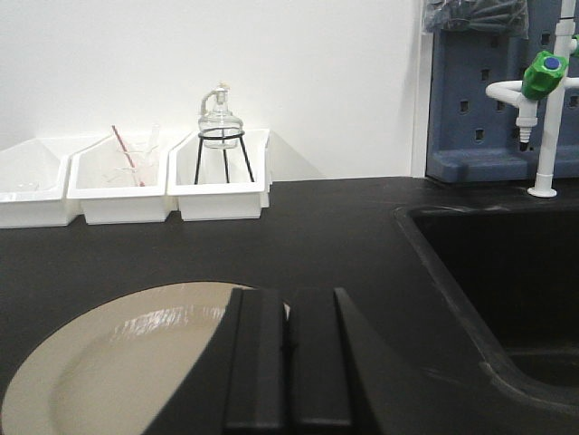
Operator: How much distance separates the camera from the spot at pixel (141, 367)?
Robot: About 36.2 centimeters
Operator: How much distance separates the camera from the white tap at (542, 76)?
Robot: About 53.1 centimeters
Operator: How much distance separates the camera from the spot at pixel (371, 284)?
Robot: About 52.2 centimeters
Operator: How much distance separates the camera from the spot at pixel (428, 379)?
Robot: About 37.3 centimeters
Operator: How much distance separates the camera from the sink basin at (507, 273)?
Robot: About 75.5 centimeters
Operator: How much distance separates the camera from the spot at pixel (24, 178)?
Robot: About 82.8 centimeters
Operator: What is the distance between the spot at pixel (428, 379) and the white tap at (542, 76), measured point to point?
Robot: About 38.1 centimeters
Operator: Find the distance between the spot at pixel (141, 367) and the sink basin at (507, 273).
Robot: About 62.2 centimeters
